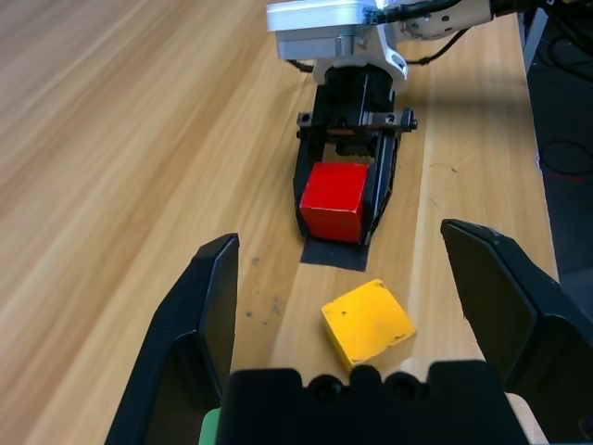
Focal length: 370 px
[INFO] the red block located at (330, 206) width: 4.2 centimeters.
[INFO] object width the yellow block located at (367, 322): 4.4 centimeters.
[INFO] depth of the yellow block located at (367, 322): 20.7 centimeters.
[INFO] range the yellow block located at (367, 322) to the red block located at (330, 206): 8.2 centimeters.
